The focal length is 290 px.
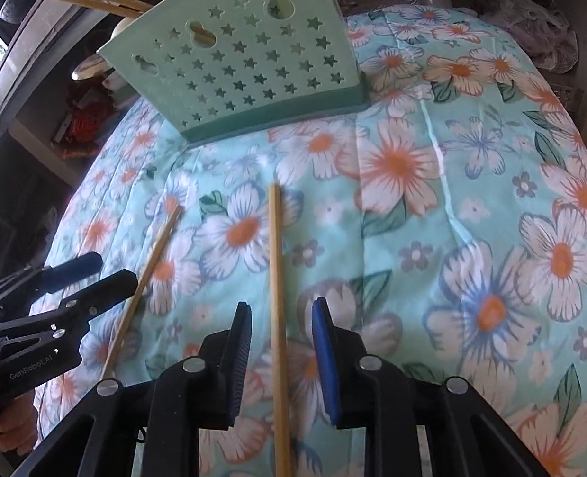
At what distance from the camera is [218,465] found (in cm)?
11.1

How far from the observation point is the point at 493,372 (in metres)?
0.101

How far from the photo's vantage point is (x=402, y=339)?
12.1 cm

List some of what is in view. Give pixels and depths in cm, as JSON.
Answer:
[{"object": "mint-green caddy", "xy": [245, 68], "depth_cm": 18.8}]

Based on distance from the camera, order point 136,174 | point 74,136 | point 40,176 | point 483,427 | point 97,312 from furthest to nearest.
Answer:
point 40,176
point 74,136
point 136,174
point 97,312
point 483,427

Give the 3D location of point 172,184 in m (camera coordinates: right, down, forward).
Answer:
(-0.107, -0.049, 0.241)

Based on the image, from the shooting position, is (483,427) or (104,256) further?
(104,256)

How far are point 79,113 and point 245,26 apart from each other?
34.89 inches

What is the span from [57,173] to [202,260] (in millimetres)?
955

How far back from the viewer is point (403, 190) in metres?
0.154

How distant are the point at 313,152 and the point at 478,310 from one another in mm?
133

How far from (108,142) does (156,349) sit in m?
0.350

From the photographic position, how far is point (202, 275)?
0.567 feet

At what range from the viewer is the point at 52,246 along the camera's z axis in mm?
276

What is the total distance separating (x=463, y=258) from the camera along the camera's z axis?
129 mm

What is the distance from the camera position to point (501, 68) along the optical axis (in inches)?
6.97

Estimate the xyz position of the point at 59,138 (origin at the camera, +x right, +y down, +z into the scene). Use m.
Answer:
(-0.705, -0.307, 0.636)

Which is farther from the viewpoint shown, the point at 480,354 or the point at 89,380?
the point at 89,380
